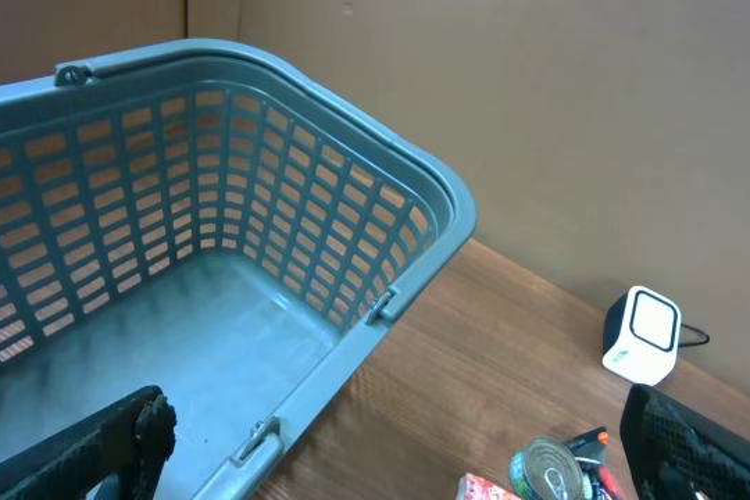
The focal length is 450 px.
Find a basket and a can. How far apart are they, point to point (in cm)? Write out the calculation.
Basket: at (207, 228), depth ≈ 52.1 cm
Can: at (543, 471), depth ≈ 49.5 cm
Difference in the image plane ≈ 46.7 cm
Depth difference = 52.1 − 49.5 = 2.6 cm
Straight-line distance = √(difference in the image plane² + depth difference²) = √(46.7² + 2.6²) = 46.8 cm
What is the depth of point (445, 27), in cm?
63.0
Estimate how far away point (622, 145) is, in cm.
62.3
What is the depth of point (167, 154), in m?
0.422
